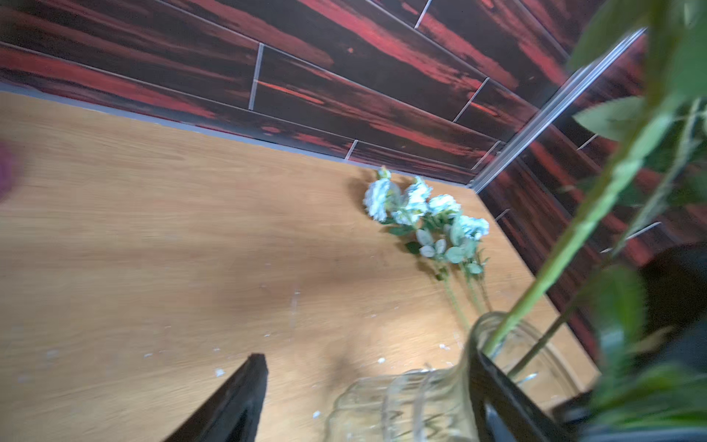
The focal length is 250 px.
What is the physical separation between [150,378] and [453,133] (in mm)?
695

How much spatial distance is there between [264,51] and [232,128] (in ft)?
0.449

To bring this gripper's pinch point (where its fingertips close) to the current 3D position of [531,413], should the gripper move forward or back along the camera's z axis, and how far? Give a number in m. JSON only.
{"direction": "back", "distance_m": 0.029}

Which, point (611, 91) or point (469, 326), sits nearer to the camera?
point (469, 326)

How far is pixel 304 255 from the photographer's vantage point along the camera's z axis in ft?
1.219

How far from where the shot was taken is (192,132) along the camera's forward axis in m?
0.407

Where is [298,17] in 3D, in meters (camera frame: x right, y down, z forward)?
(-0.091, -0.275, 0.353)

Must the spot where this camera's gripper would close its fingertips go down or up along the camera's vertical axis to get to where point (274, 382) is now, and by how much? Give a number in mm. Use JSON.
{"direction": "down", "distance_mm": 106}

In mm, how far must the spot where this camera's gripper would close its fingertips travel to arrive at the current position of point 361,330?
262

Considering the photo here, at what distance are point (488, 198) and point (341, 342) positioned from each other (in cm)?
71.3

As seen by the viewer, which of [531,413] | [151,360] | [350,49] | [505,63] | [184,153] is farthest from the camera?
[505,63]

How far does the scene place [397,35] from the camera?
0.416 meters

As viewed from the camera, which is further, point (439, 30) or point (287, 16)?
point (439, 30)

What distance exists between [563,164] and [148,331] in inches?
35.10

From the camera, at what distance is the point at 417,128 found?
1.939 ft

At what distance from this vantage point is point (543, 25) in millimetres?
493

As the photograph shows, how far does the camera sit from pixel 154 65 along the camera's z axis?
33.9 cm

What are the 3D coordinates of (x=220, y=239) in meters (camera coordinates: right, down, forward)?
(-0.185, 0.020, 0.323)

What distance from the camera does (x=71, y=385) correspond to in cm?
19.7

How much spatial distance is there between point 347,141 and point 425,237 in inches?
10.28

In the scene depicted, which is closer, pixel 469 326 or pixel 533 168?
pixel 469 326

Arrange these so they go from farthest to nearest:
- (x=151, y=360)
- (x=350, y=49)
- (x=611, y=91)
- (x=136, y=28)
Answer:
1. (x=611, y=91)
2. (x=350, y=49)
3. (x=136, y=28)
4. (x=151, y=360)

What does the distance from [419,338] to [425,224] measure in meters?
0.215

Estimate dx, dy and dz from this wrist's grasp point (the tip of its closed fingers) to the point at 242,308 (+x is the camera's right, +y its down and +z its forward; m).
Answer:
(-0.140, 0.042, 0.192)

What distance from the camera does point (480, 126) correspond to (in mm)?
660

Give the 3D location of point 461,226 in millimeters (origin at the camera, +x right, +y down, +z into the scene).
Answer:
(207, 5, 516)

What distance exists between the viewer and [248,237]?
0.345 m
